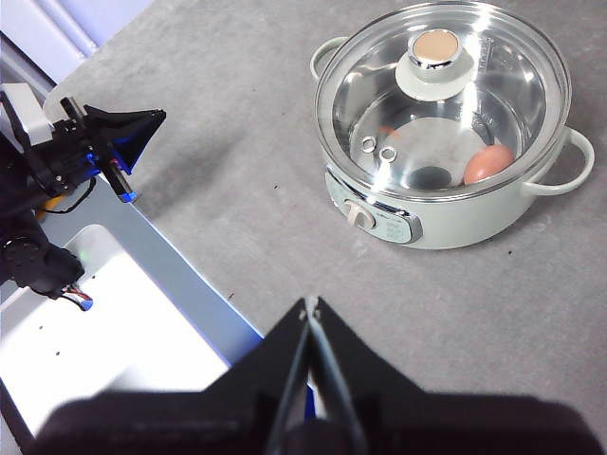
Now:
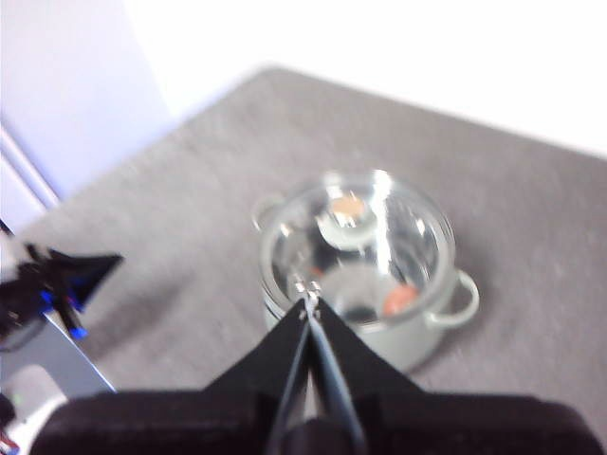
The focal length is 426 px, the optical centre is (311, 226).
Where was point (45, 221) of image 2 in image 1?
[80, 71]
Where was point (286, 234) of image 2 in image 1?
[351, 83]
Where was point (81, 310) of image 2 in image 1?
[128, 171]
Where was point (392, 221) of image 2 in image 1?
[486, 63]
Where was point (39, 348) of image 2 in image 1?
[96, 206]
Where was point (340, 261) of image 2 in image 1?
[412, 116]
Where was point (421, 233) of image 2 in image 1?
[527, 81]
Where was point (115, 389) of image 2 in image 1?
[175, 248]
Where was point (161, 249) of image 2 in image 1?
[208, 103]
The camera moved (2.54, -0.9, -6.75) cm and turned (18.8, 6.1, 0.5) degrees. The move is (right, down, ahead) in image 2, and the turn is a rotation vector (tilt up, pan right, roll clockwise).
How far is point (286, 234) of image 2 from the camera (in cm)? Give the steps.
In image 1: (351, 83)
Lens distortion: small
Without the rotation = (351, 83) rotated by (-18.8, -6.1, -0.5) degrees = (304, 228)
Disparity in x = 304 - 286 = 18 px
Pixels from centre = 304 - 311 = -7 px
Depth = (focal length * move right - pixels from centre * move ahead) / disparity = (426 * 2.54 - (-7) * (-6.75)) / 18 = (1082.04 - 47.25) / 18 = 1034.79 / 18 = 57.5 cm
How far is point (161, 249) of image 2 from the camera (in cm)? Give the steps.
In image 1: (208, 103)
Lens distortion: small
Without the rotation = (208, 103) rotated by (-18.8, -6.1, -0.5) degrees = (163, 246)
Disparity in y = 246 - 249 = -3 px, too small to triangulate
Depth by eye ~ 73.9 cm
